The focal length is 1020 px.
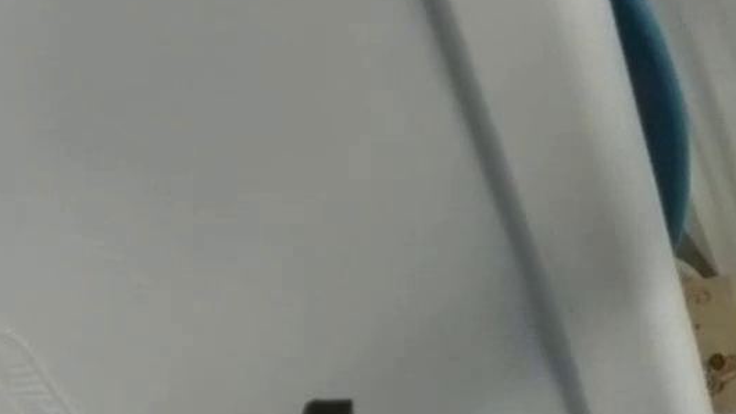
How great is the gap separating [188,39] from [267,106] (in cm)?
1.8

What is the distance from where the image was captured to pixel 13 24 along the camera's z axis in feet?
0.642

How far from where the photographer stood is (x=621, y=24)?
0.192 m

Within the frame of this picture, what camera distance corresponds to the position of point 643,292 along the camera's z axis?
0.193m

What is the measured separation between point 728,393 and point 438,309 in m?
0.144

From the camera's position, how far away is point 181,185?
20.7 cm

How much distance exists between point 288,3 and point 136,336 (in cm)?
8.7

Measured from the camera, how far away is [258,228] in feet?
0.687

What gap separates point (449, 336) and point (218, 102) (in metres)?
0.067

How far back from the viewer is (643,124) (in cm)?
20.1

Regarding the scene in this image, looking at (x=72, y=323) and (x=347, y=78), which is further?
(x=72, y=323)

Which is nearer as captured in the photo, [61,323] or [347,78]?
[347,78]

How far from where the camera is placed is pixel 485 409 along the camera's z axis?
22.0 centimetres

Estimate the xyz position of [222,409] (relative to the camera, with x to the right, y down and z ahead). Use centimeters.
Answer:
(-3.4, 4.7, 23.7)

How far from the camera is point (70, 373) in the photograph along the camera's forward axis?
23.6 cm

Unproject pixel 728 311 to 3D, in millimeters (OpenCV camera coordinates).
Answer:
(112, 33, 309)

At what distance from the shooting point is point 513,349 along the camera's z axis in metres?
0.210

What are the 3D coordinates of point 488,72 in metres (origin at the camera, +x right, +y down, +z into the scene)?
(0.021, -0.023, 0.178)

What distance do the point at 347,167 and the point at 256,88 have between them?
0.073 ft

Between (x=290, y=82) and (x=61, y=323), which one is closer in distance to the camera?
(x=290, y=82)

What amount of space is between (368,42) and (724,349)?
0.181 m
